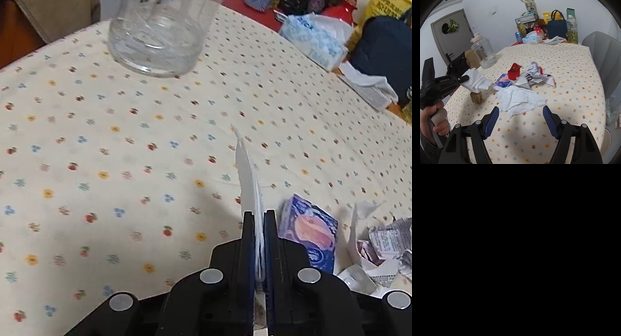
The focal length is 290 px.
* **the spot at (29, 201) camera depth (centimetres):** 17.9
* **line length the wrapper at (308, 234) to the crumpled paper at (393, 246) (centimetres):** 9.5
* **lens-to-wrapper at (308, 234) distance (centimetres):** 22.6
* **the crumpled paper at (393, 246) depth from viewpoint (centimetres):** 22.7
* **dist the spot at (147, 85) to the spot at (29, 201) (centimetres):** 18.1
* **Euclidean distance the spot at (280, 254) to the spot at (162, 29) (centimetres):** 27.3
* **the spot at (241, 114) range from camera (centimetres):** 32.8
